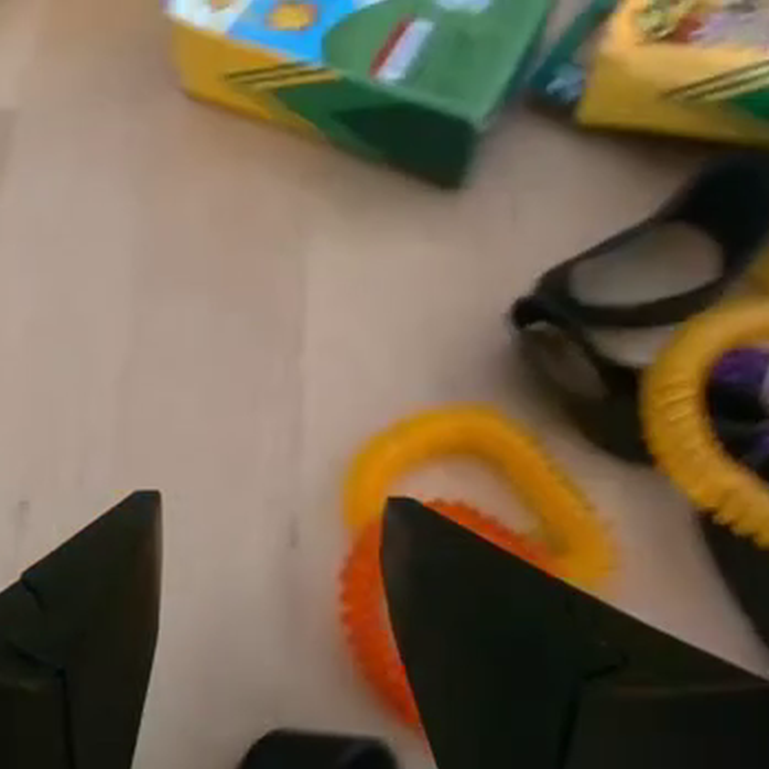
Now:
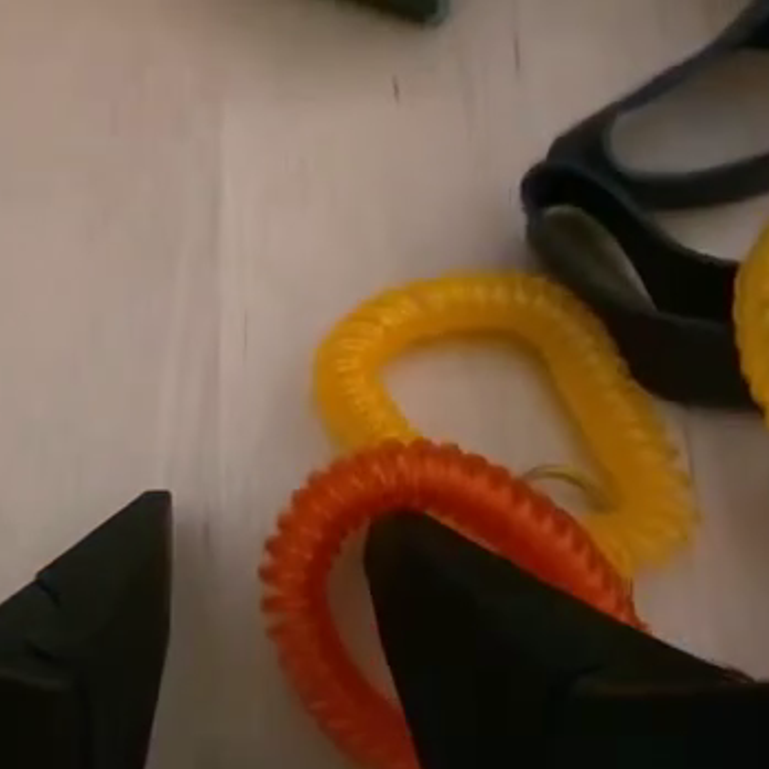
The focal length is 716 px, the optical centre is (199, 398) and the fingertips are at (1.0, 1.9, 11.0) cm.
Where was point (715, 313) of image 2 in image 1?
[634, 404]
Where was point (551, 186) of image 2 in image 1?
[529, 312]
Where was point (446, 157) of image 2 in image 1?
[461, 286]
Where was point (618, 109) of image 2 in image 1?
[579, 259]
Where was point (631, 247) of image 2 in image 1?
[587, 353]
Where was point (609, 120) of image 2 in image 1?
[572, 267]
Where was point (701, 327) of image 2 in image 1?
[625, 406]
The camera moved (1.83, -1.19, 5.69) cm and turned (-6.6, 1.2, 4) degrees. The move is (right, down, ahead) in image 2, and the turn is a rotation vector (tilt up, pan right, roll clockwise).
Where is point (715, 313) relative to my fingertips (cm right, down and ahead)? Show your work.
Match in image 1: (634, 404)
Lens distortion: small
Corrected for the turn = (634, 404) rotated by (6.6, -1.2, -4) degrees = (614, 292)
Parallax in x = 614 - 715 = -101 px
Pixels from centre = 614 - 199 = 415 px
Depth = (focal length * move right - pixels from centre * move ahead) / parallax = (716 * 1.83 - 415 * 5.69) / (-101) = (1310.28 - 2361.35) / (-101) = -1051.07 / (-101) = 10.4 cm
Right of the camera = (x - centre x) * depth / focal length = (715 - 199) * 10.4 / 716 = 7.5 cm
Down from the camera = (y - centre y) * depth / focal length = (313 - 398) * 10.4 / 716 = -1.2 cm
From the fingertips = (right, down, depth) - fingertips = (7.5, -1.2, 10.4) - (1.0, 1.9, 11.0) = (6.5, -3.1, -0.6) cm
Between the fingers? no
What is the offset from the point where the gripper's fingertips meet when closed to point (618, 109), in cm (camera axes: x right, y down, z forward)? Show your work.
Match in image 1: (579, 259)
Lens distortion: small
Corrected for the turn = (579, 259) rotated by (6.6, -1.2, -4) degrees = (558, 147)
Parallax in x = 558 - 618 = -60 px
Pixels from centre = 558 - 199 = 359 px
Depth = (focal length * move right - pixels from centre * move ahead) / parallax = (716 * 1.83 - 359 * 5.69) / (-60) = (1310.28 - 2042.71) / (-60) = -732.43 / (-60) = 12.2 cm
Right of the camera = (x - centre x) * depth / focal length = (618 - 199) * 12.2 / 716 = 7.1 cm
Down from the camera = (y - centre y) * depth / focal length = (109 - 398) * 12.2 / 716 = -4.9 cm
From the fingertips = (right, down, depth) - fingertips = (7.1, -4.9, 12.2) - (1.0, 1.9, 11.0) = (6.1, -6.8, 1.2) cm
Between the fingers? no
